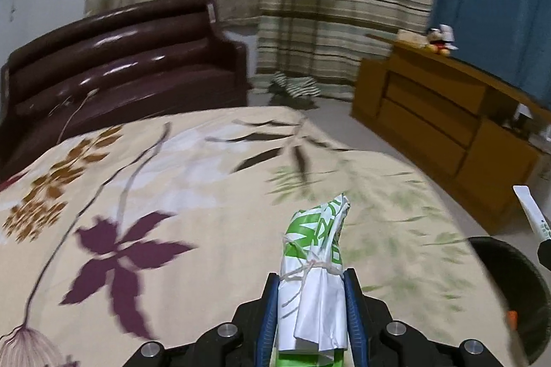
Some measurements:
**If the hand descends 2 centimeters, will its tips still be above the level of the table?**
Yes.

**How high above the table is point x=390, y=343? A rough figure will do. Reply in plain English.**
Measured up from the table, point x=390, y=343 is at 8 centimeters.

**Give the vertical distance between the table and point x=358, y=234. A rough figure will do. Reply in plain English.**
Measured up from the table, point x=358, y=234 is at 0 centimeters.

